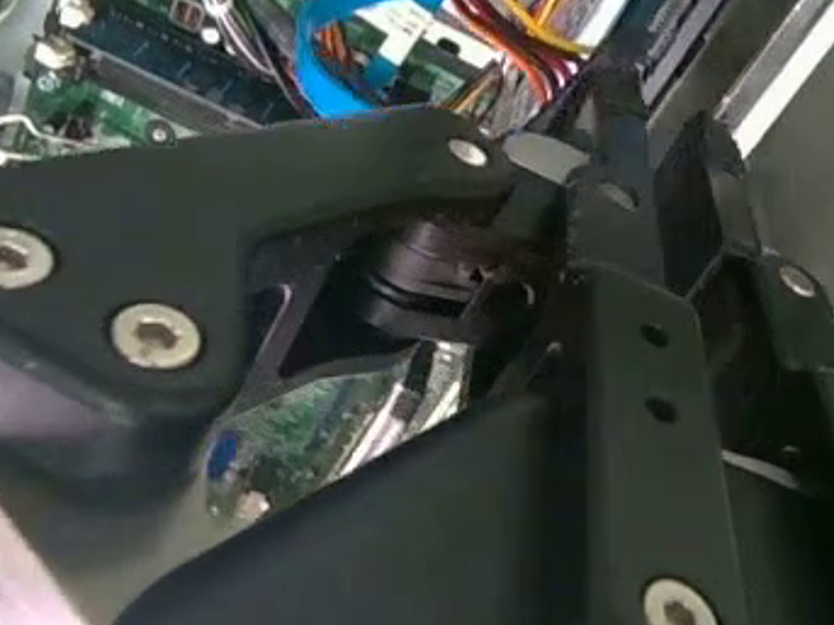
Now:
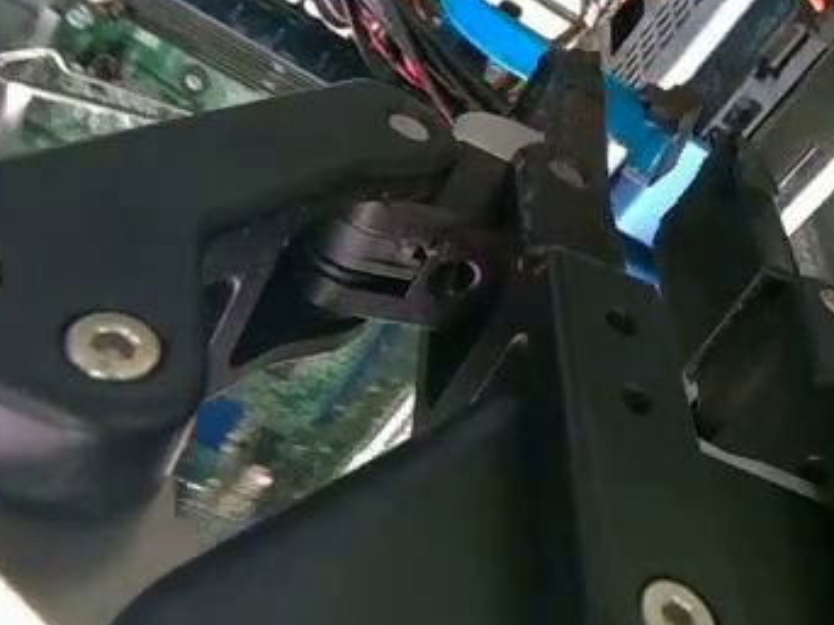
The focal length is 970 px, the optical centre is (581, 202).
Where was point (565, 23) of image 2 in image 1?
[493, 54]
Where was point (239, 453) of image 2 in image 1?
[238, 481]
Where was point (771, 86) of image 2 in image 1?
hidden
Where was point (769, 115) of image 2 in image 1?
hidden
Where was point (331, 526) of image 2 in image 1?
on the gripper
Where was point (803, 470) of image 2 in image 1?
on the gripper
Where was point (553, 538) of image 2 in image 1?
on the gripper
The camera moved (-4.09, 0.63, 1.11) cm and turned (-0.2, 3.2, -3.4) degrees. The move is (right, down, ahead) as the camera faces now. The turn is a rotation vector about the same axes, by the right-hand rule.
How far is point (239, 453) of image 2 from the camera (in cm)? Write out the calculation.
Match in image 1: (238, 481)
Lens distortion: small
Corrected for the turn = (238, 481) rotated by (0.2, -3.2, 3.4) degrees = (160, 461)
Parallax in x = 160 − 239 = -79 px
Pixels from centre = 160 − 581 = -421 px
Depth = (focal length × move right − pixels from centre × move ahead) / parallax = (970 × (-4.09) − (-421) × 1.11) / (-79) = (-3967.3 − (-467.31)) / (-79) = -3499.99 / (-79) = 44.3 cm
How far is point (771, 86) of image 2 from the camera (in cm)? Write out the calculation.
Match in image 1: hidden, so can't triangulate
Depth ≈ 20.0 cm
